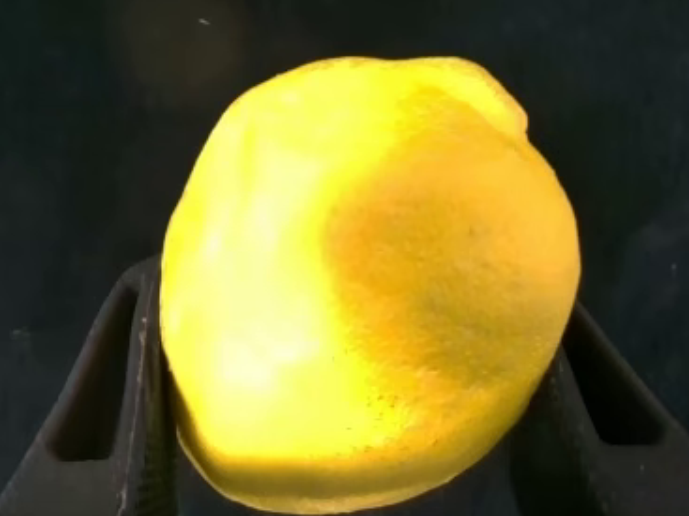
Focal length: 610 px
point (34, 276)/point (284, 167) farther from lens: point (34, 276)
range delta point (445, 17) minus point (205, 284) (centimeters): 5.8
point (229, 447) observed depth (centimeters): 7.6
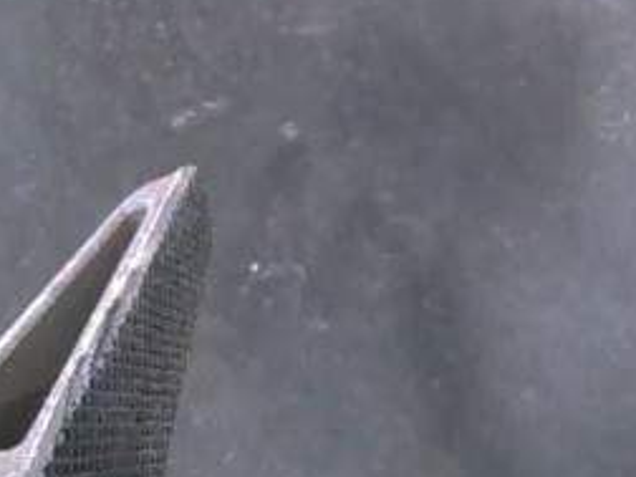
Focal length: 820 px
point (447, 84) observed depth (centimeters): 20.9
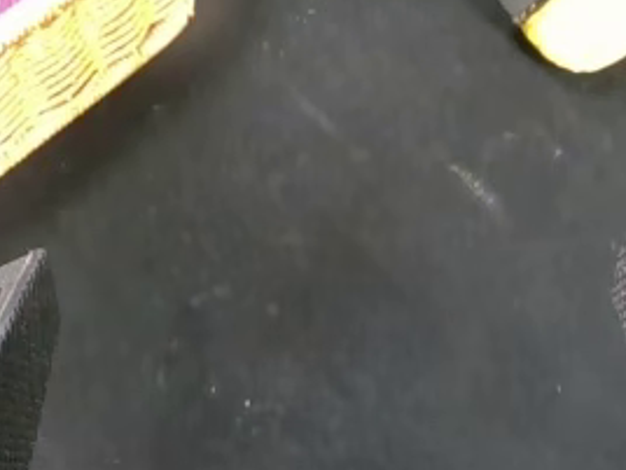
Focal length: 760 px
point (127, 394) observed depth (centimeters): 25.0
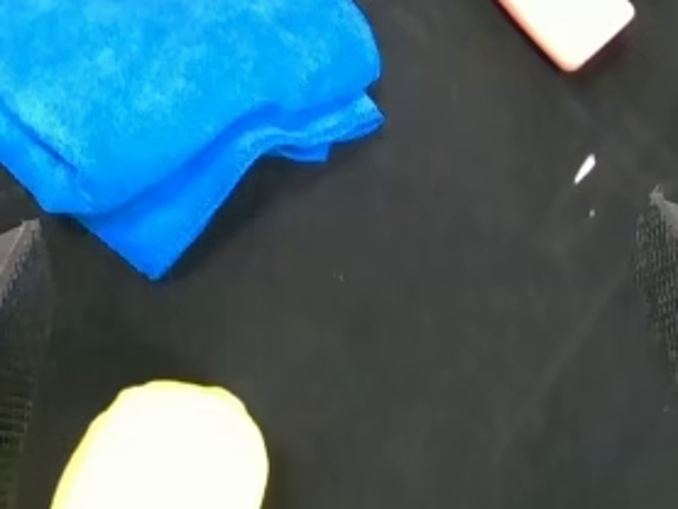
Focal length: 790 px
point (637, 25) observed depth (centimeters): 45.2
